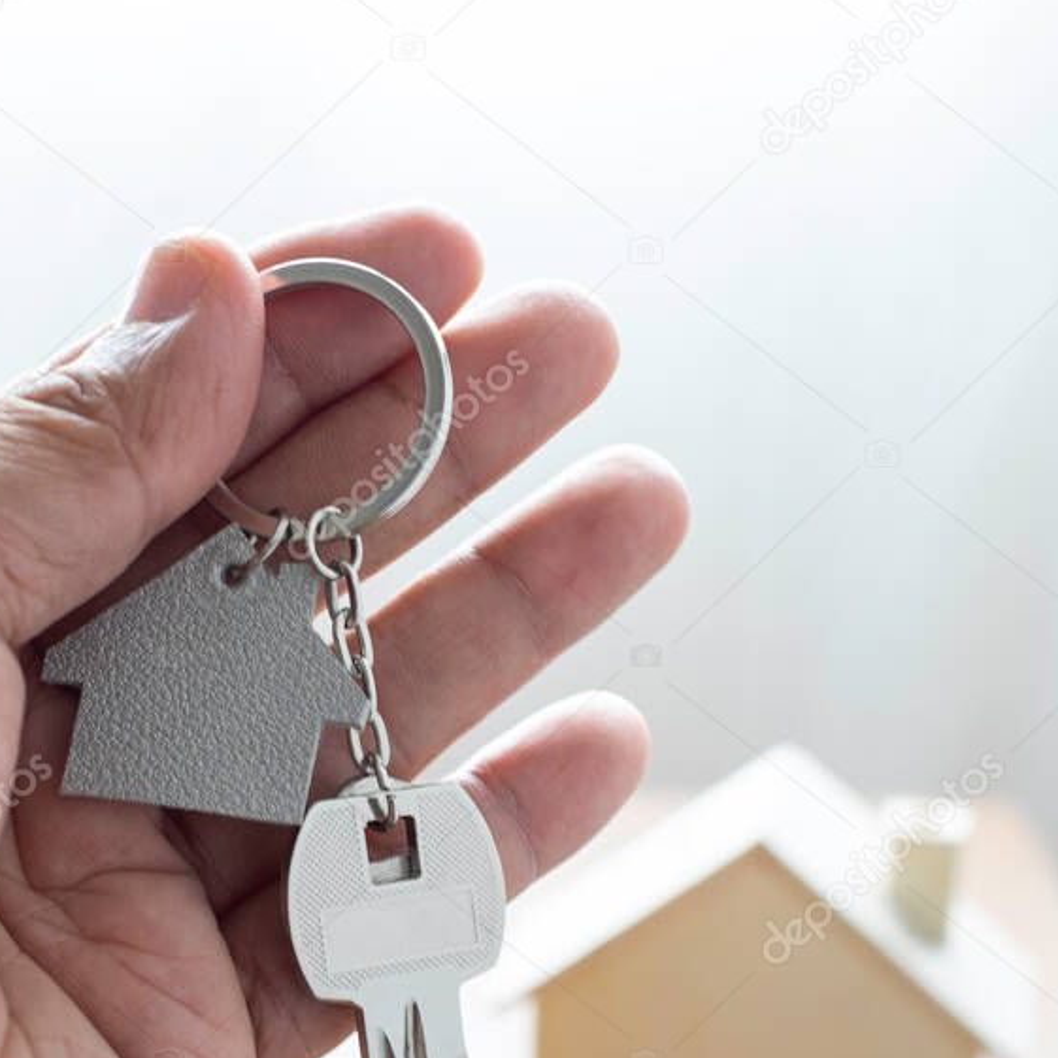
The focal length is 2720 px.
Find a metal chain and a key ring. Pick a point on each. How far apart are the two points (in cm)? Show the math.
Metal chain: at (355, 653), depth ≈ 28.0 cm
Key ring: at (429, 406), depth ≈ 27.6 cm
Offset in the image plane ≈ 2.6 cm
Depth offset = 28.0 − 27.6 = 0.4 cm
Straight-line distance = √(offset in the image plane² + depth offset²) = √(2.6² + 0.4²) = 2.6 cm
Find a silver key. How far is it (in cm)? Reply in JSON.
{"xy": [413, 996], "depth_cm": 27.4}
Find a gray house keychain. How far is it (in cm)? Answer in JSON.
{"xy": [247, 630], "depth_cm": 27.9}
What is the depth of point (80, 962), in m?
0.281
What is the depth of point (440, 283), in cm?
29.3
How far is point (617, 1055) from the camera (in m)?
0.304
